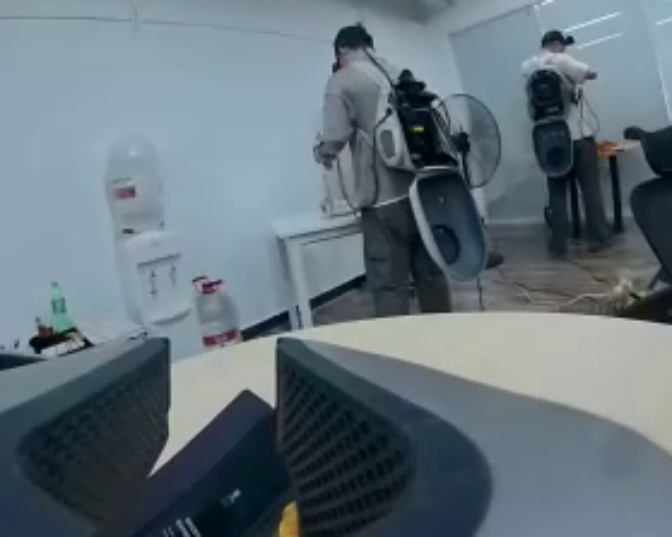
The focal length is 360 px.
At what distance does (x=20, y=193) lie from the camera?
1.304m

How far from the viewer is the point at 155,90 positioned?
5.689 ft

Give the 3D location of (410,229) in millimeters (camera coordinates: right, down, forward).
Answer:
(328, -161, 1641)

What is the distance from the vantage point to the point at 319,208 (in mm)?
2785

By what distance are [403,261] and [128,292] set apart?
1.336 meters

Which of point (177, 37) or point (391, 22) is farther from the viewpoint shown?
point (391, 22)

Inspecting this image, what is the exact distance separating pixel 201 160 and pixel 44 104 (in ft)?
3.185

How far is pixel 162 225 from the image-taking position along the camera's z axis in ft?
5.587

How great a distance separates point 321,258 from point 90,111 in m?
1.963

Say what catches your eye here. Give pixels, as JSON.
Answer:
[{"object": "distant phone", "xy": [191, 526]}]

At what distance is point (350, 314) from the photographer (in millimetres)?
2744

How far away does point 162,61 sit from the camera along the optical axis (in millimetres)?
1733

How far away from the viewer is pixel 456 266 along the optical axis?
58.87 inches

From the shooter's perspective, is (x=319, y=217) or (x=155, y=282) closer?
(x=155, y=282)

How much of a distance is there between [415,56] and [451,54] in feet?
1.818

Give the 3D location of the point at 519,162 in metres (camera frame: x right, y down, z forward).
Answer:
(2.124, -1.087, 4.030)

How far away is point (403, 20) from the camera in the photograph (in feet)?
12.042

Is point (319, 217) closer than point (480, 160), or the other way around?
point (319, 217)
